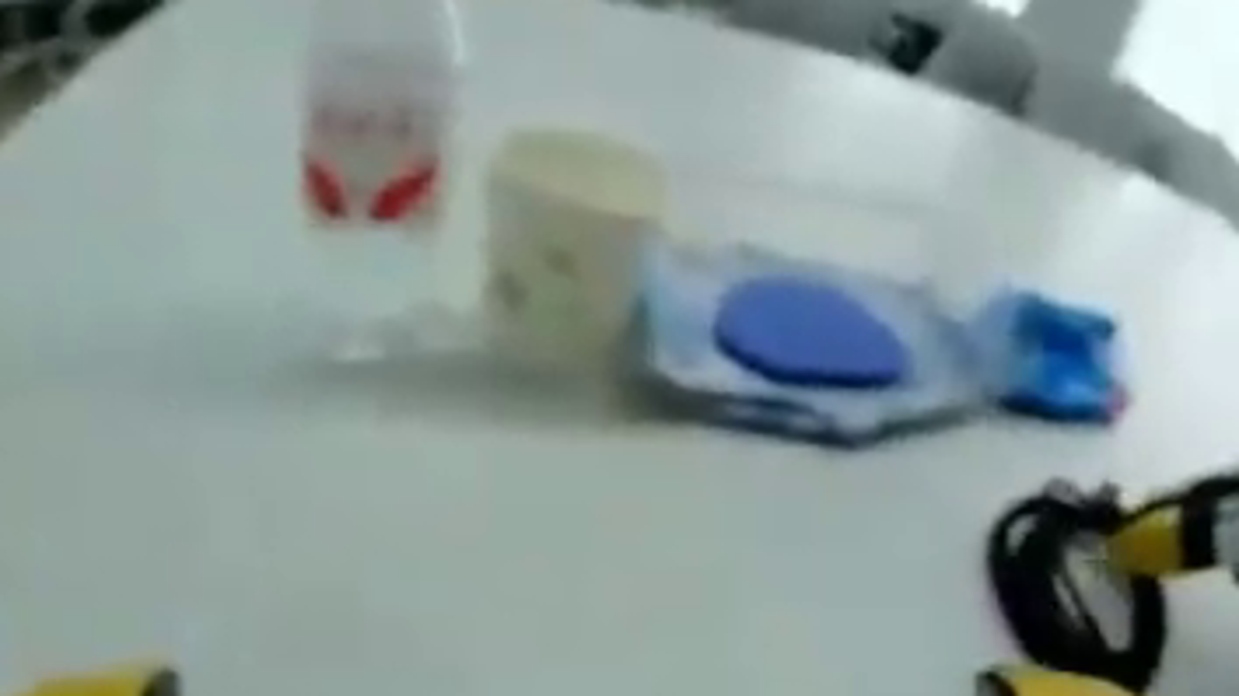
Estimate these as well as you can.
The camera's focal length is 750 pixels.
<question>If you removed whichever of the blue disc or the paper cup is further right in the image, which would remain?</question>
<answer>the paper cup</answer>
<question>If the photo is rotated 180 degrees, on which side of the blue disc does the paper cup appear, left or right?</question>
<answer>right</answer>
